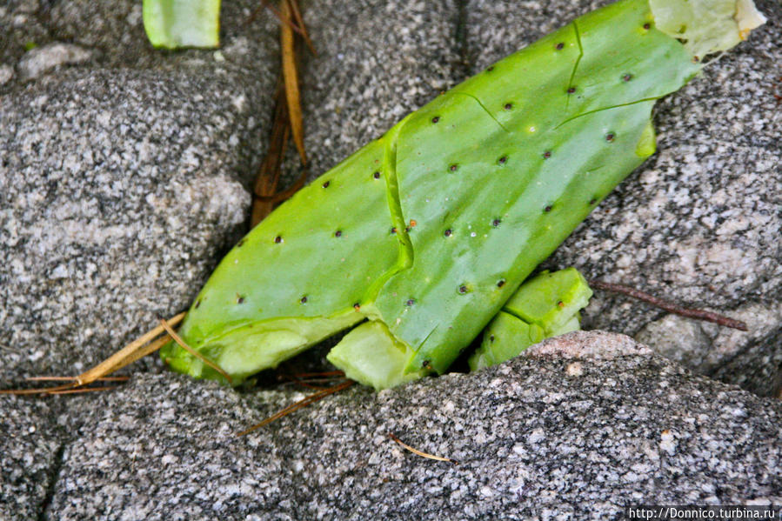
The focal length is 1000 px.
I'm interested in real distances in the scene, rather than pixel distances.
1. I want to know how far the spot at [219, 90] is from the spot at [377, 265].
~10.8cm
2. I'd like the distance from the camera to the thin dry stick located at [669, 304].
~37.8cm
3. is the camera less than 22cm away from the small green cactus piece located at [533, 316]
no
